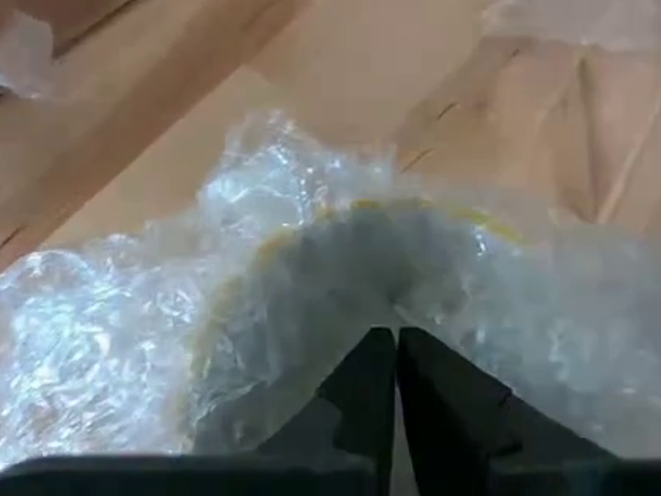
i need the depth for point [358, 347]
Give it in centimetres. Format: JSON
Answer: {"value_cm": 9.2}
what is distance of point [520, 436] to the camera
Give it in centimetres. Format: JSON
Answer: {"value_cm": 6.0}
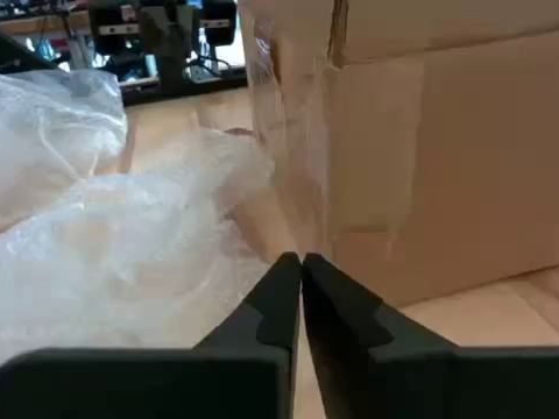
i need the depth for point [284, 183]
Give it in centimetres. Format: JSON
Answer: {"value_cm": 30.7}
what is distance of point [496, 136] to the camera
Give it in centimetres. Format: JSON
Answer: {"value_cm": 18.8}
